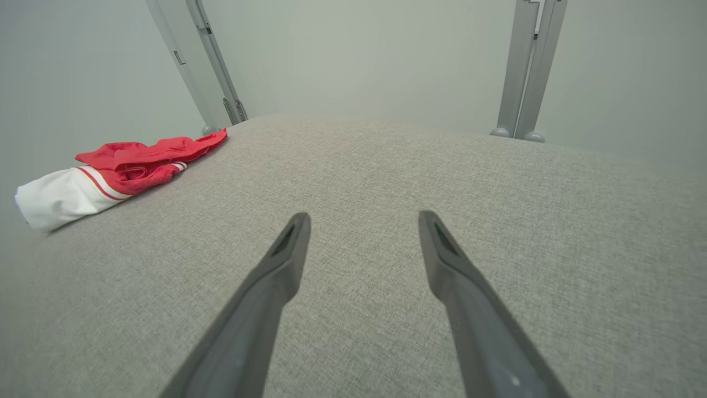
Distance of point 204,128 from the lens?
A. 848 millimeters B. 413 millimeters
A. 848 millimeters
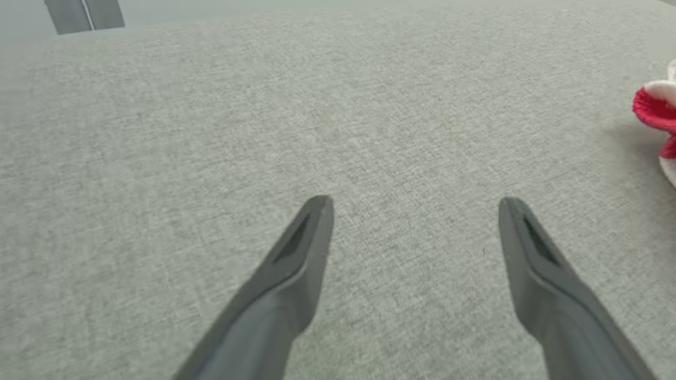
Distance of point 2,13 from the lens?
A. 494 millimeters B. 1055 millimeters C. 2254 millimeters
A. 494 millimeters
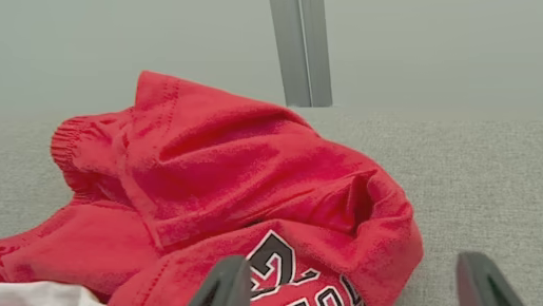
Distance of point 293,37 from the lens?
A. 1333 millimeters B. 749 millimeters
B. 749 millimeters
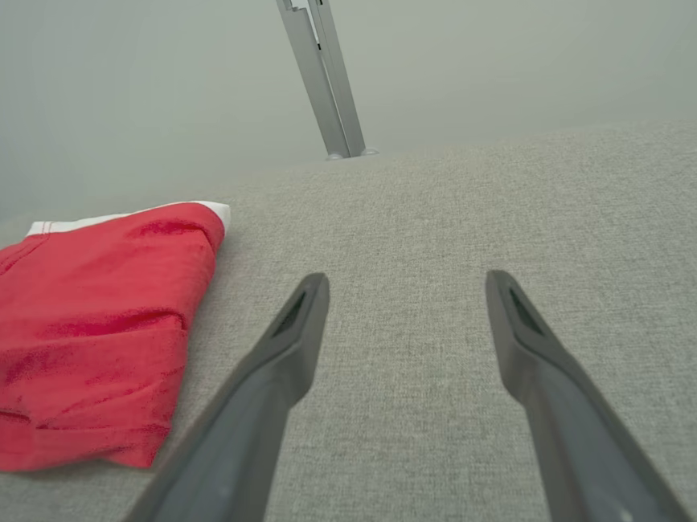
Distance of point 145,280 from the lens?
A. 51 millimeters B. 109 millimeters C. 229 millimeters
C. 229 millimeters
